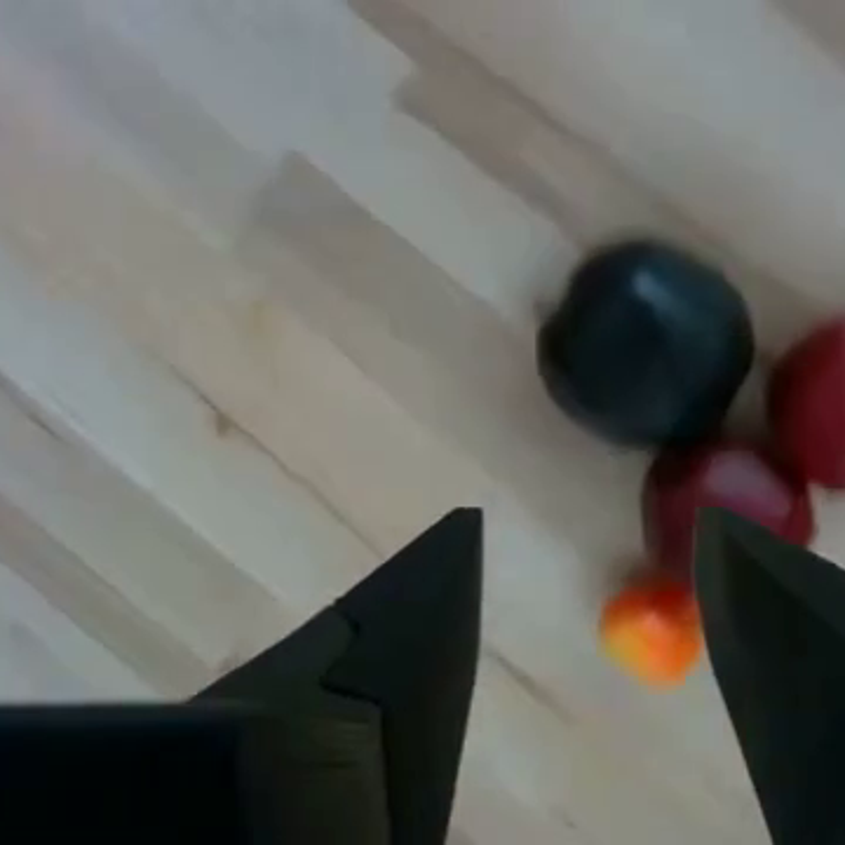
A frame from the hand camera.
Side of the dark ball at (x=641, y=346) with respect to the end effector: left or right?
Measured against the claw, the dark ball at (x=641, y=346) lies right.
